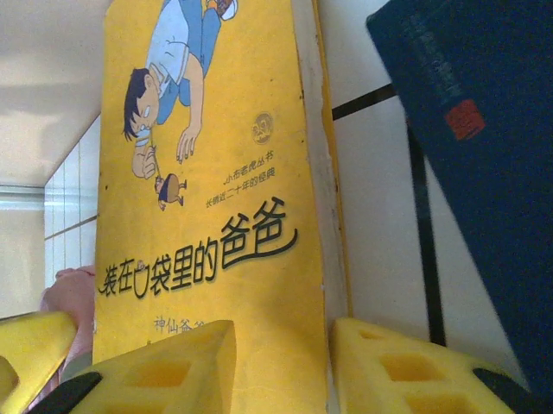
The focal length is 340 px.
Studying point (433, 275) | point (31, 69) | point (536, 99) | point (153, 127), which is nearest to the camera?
point (536, 99)

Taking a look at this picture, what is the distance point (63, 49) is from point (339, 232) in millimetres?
234

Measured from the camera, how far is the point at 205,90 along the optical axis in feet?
0.421

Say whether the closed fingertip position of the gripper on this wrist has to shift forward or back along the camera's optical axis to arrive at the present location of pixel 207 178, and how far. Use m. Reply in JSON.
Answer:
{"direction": "forward", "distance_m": 0.032}

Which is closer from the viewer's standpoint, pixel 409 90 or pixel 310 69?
pixel 409 90

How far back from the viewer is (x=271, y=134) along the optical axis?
0.104 metres

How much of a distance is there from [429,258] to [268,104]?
0.208ft

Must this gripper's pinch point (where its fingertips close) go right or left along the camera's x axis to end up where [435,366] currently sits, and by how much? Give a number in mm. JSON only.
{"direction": "right", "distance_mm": 30}

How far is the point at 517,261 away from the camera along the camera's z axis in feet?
0.199

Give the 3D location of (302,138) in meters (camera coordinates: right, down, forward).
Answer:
(0.007, -0.020, 0.095)

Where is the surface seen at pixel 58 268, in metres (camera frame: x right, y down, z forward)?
(-0.322, 0.086, 0.499)

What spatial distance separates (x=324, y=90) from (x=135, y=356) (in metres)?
0.088

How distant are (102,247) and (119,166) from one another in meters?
0.044

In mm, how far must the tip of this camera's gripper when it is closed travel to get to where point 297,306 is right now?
9

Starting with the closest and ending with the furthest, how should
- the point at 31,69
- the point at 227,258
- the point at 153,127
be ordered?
the point at 227,258 < the point at 153,127 < the point at 31,69

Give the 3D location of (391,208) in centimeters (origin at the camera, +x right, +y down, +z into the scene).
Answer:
(3.1, -0.1, 9.2)

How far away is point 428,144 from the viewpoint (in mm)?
71

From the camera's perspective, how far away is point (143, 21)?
0.165 m

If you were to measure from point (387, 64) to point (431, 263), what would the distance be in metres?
0.048

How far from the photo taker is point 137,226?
0.159 meters

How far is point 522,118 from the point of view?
60mm

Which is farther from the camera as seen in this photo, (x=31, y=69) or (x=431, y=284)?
(x=31, y=69)

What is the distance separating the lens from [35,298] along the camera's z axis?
0.653 metres

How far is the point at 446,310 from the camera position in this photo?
0.080 meters

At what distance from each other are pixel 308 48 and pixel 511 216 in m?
0.073

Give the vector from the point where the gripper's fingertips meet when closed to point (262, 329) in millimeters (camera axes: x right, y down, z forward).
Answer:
(-6, 1, 9)

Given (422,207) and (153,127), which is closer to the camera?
(422,207)
